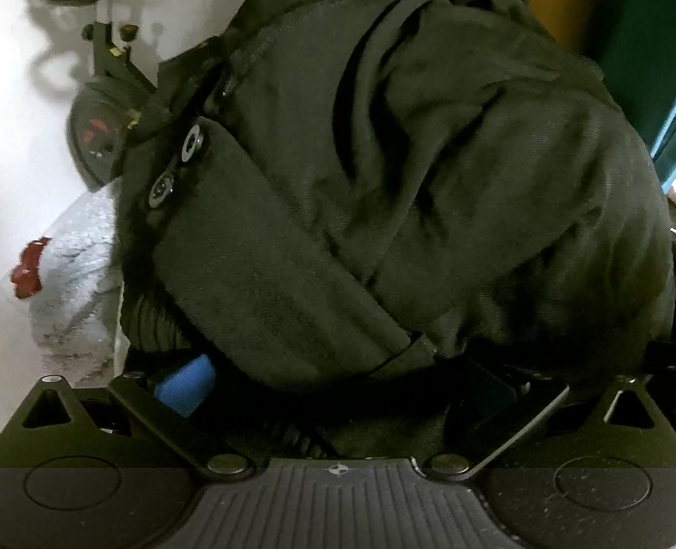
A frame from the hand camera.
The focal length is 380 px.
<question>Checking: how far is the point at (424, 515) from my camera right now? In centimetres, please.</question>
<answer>4.9</answer>
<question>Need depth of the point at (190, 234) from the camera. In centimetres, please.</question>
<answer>12.5</answer>
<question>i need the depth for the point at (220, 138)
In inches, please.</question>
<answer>5.1</answer>
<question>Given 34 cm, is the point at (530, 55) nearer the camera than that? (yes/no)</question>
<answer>Yes.</answer>
